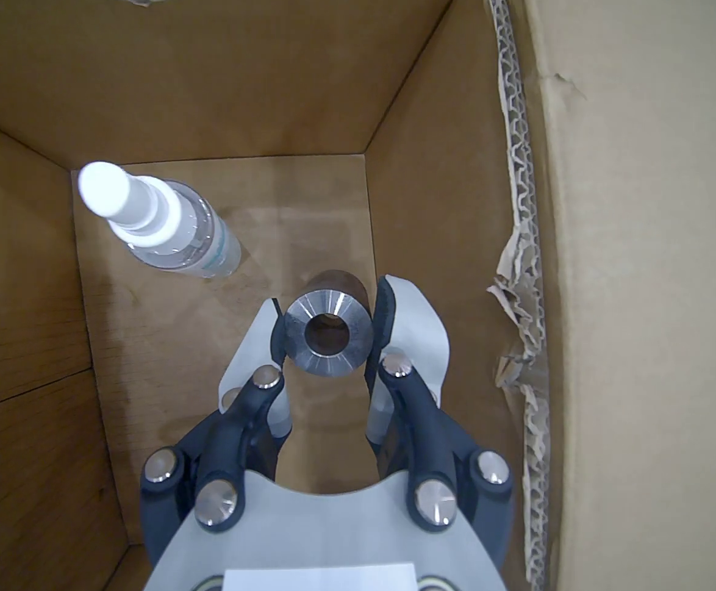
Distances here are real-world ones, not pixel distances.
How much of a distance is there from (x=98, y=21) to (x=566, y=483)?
0.23 metres

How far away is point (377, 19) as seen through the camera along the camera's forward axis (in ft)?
0.37

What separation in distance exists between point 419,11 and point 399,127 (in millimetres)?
61

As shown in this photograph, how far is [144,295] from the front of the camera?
0.674 feet

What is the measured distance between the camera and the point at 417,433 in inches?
2.86

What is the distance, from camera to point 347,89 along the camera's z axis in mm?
154

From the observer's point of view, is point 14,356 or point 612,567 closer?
point 612,567

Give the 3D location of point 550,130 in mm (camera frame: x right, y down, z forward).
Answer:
(60, -51, 91)

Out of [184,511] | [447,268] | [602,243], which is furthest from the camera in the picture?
[447,268]

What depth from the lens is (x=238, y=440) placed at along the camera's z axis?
7.1cm

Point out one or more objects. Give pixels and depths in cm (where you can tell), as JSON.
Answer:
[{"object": "short steel cylinder", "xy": [327, 332], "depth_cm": 11.6}, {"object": "clear bottle", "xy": [167, 228]}]

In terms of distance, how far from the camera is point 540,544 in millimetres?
104

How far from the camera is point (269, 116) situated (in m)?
0.17

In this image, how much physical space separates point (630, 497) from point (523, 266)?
9.5cm

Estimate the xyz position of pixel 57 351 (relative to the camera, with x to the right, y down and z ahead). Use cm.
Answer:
(-19.2, 3.7, 17.0)

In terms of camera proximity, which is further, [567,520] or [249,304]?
[249,304]

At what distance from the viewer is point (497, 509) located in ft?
0.21

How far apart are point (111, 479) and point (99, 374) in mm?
80
